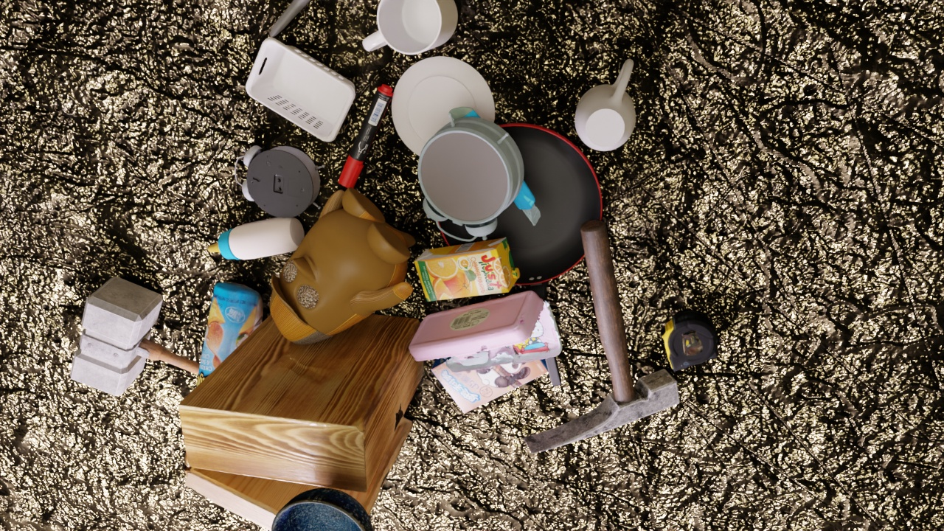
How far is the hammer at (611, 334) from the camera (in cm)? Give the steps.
Opposite edges: (592, 220), (592, 436)
Actual size across the view ≈ 27.8 cm
Apparent size = 436 - 220 = 216 px
Focal length ≈ 680 px
Distance from the camera = focal length * actual size / apparent size = 680 * 27.8 / 216 = 87.5 cm
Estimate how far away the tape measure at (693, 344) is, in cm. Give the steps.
Opposite edges: (682, 311), (699, 364)
Actual size across the view ≈ 7.4 cm
Apparent size = sqrt((699 - 682)^2 + (364 - 311)^2) = 56 px
Distance from the camera = focal length * actual size / apparent size = 680 * 7.4 / 56 = 89.9 cm
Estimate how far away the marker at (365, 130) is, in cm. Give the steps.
Opposite edges: (386, 84), (345, 187)
Actual size across the view ≈ 14.6 cm
Apparent size = sqrt((386 - 345)^2 + (187 - 84)^2) = 111 px
Distance from the camera = focal length * actual size / apparent size = 680 * 14.6 / 111 = 89.4 cm
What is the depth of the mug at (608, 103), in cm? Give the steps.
Opposite edges: (624, 61), (624, 143)
Actual size across the view ≈ 9.5 cm
Apparent size = 143 - 61 = 82 px
Distance from the camera = focal length * actual size / apparent size = 680 * 9.5 / 82 = 78.8 cm
